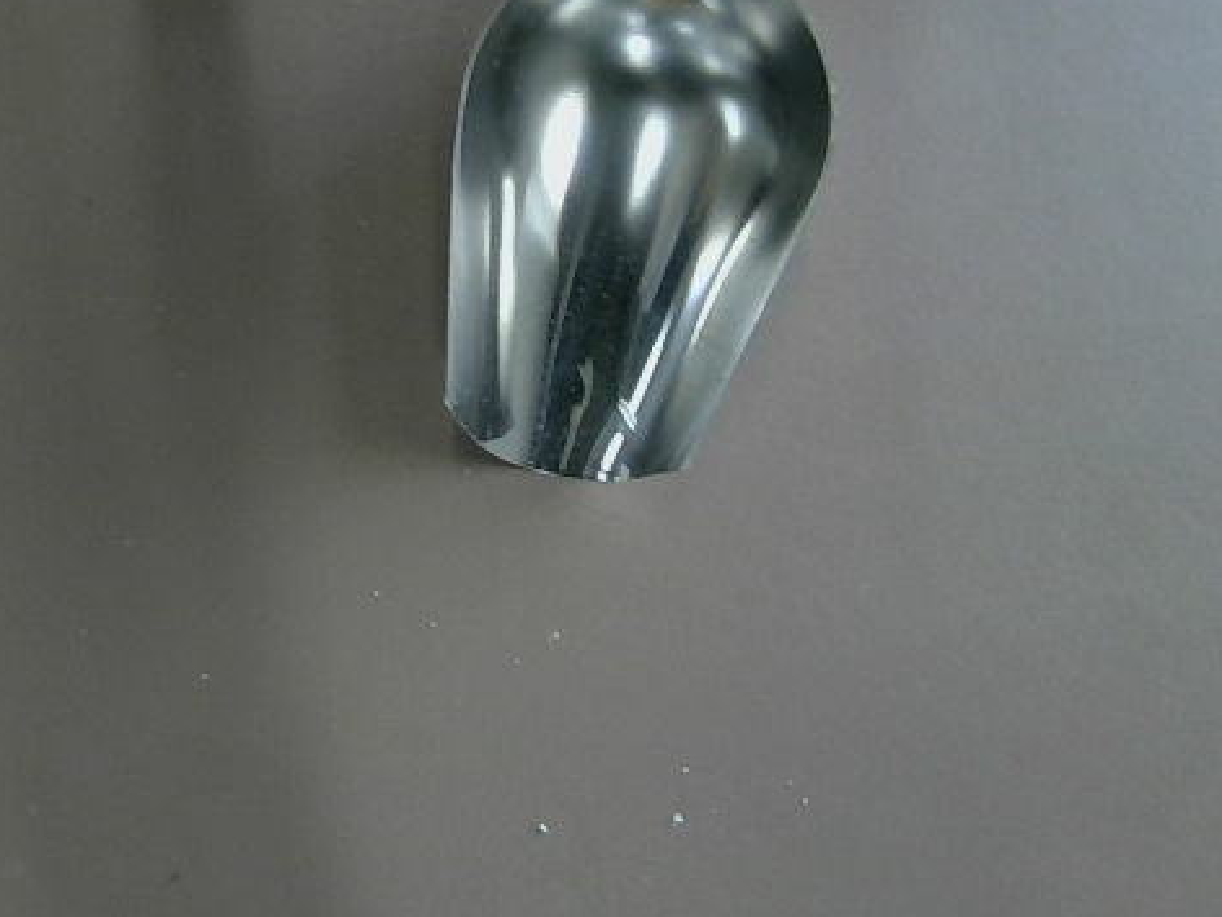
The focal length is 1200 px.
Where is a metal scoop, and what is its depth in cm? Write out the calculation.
Pixel: (645, 115)
Edge pixels: (465, 94), (827, 139)
Apparent span = √((827 − 465)² + (139 − 94)²) = 365 px
Actual span ≈ 9.6 cm
Depth = focal length × actual span / apparent span = 1200 × 9.6 / 365 = 31.6 cm
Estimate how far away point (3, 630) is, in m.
0.342
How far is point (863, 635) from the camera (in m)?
0.354
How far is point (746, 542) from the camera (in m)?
0.352
